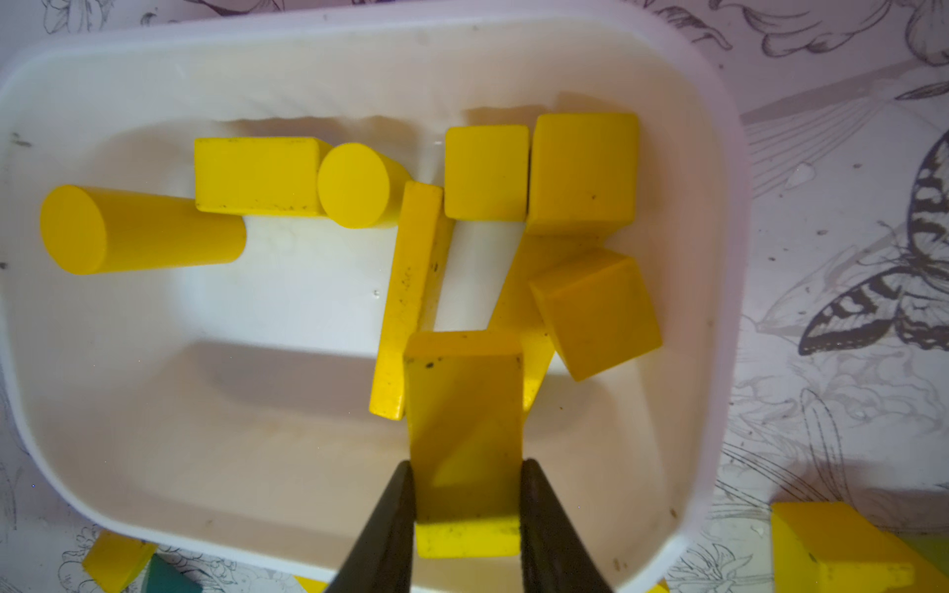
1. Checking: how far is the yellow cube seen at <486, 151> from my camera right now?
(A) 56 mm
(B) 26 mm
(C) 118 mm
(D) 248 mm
(C) 118 mm
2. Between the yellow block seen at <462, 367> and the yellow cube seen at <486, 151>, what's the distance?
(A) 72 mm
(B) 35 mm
(A) 72 mm
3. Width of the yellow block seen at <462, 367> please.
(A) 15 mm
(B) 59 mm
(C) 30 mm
(C) 30 mm
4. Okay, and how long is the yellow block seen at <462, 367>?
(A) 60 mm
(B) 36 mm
(A) 60 mm
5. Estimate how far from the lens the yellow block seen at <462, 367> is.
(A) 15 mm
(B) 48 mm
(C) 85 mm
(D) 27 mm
(C) 85 mm
